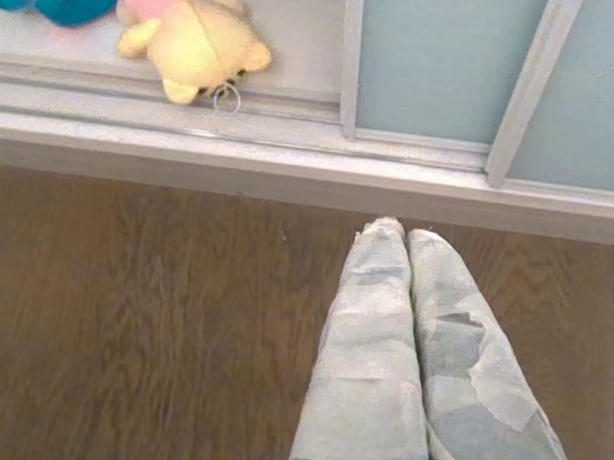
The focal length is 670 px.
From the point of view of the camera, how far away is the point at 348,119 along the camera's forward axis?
77.5 cm

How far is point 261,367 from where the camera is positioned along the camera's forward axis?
2.484 ft

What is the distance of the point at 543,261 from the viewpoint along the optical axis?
821 millimetres

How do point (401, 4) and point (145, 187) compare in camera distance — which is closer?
point (401, 4)

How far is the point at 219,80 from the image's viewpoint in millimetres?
777

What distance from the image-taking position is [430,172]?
2.582 ft

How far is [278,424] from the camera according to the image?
72.8 centimetres

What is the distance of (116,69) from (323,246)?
33.2 centimetres

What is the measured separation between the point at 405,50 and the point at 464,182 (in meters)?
0.19

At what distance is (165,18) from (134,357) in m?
0.39

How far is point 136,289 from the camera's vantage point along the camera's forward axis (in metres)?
0.80

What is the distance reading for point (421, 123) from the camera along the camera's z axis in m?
0.76

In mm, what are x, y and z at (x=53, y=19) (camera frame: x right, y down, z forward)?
(-301, -249, 831)

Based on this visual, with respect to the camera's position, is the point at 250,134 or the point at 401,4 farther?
the point at 250,134

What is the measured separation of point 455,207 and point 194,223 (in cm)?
32.3

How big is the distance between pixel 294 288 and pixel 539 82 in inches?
14.23

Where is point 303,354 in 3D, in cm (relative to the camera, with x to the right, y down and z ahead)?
(-0.4, 14.5, 76.6)

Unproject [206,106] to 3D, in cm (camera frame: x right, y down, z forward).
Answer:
(-12.0, -14.6, 82.4)

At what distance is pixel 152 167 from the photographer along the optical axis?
837 millimetres

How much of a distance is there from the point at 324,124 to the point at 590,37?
33.7 centimetres
